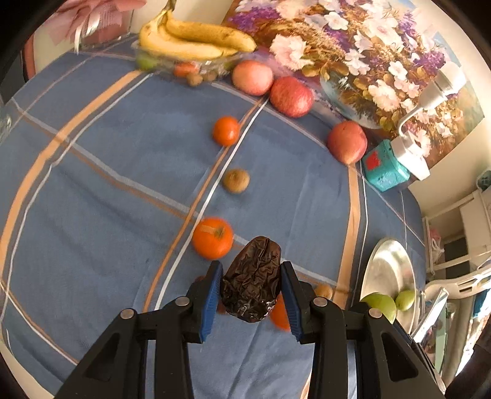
Q: If you measured from the camera, would the dark wrinkled dried fruit located at (251,283) or the green fruit located at (379,301) be closer?
A: the dark wrinkled dried fruit B: the green fruit
A: A
Q: Depth estimate for the teal box, please.
A: 29.5 cm B: 15.0 cm
A: A
Q: Hey, how wide's the dark wrinkled dried fruit located at (251,283)?
A: 3.5 cm B: 1.8 cm C: 7.0 cm
A: A
Q: If I'm looking through this camera, how far away is the metal bowl located at (389,275)?
A: 14.0 cm B: 7.2 cm C: 27.1 cm D: 52.6 cm
A: C
